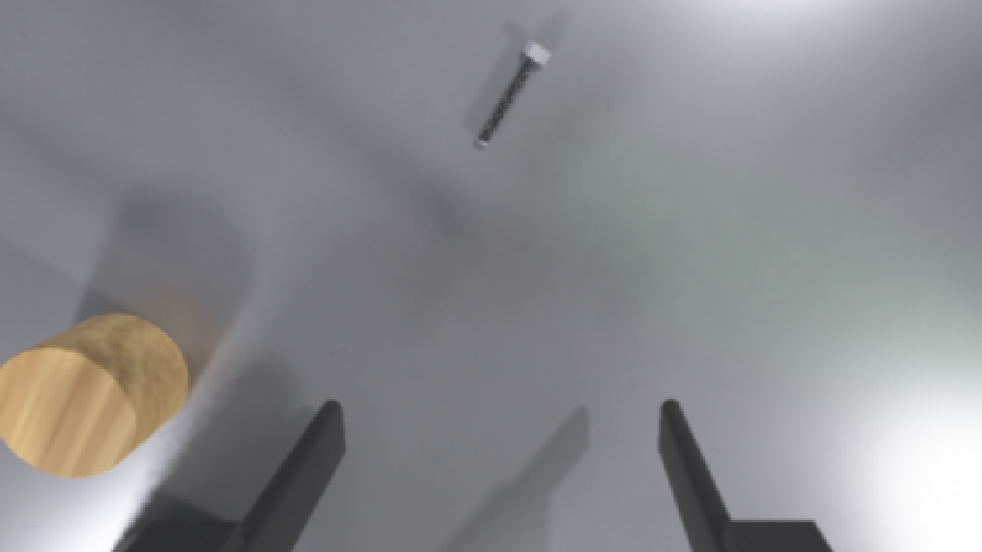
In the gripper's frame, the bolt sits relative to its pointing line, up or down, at 3.5 inches up.
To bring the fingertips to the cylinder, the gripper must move 4.6 inches to the left, 0.0 inches up and 0.6 inches forward.
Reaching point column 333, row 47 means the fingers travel 1.9 inches to the left, 3.8 inches up and 1.9 inches forward.
